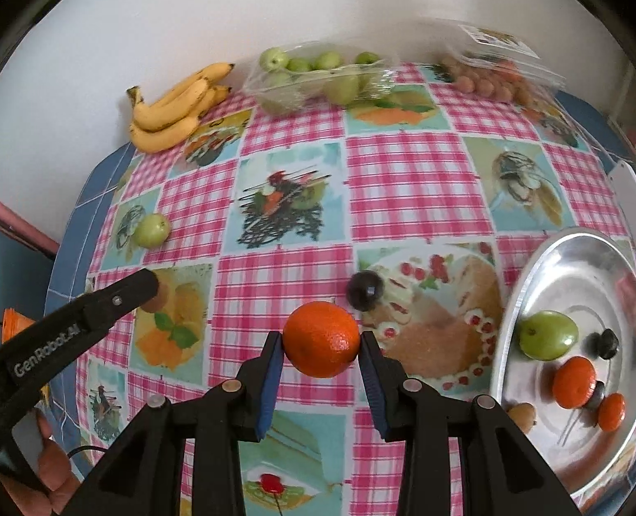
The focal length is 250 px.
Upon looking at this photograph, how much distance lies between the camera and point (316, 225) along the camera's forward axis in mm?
212

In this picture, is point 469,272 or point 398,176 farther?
point 398,176

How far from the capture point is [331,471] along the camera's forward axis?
0.438 ft

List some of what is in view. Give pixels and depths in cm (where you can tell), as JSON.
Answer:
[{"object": "silver tray", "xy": [566, 262]}, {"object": "dark plum", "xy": [364, 290], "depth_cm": 15.9}, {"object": "green fruit", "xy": [547, 335]}]

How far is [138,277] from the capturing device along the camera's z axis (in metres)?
0.121

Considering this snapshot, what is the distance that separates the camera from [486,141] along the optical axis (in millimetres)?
205

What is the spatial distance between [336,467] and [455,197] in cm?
23.6

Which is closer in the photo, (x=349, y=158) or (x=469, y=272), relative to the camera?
(x=469, y=272)

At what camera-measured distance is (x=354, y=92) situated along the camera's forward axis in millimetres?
239

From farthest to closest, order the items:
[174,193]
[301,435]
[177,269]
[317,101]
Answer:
1. [174,193]
2. [317,101]
3. [177,269]
4. [301,435]

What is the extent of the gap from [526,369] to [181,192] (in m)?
0.396

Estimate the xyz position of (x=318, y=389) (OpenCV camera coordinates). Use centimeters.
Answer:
(0.0, 9.3, 16.2)

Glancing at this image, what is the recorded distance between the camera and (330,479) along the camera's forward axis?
5.13 inches

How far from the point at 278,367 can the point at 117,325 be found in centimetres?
26.8

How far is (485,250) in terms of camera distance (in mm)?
170

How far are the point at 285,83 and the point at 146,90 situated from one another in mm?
311

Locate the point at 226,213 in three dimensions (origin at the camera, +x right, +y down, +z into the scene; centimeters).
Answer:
(-9.4, -4.7, 24.4)

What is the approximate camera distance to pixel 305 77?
0.735 ft
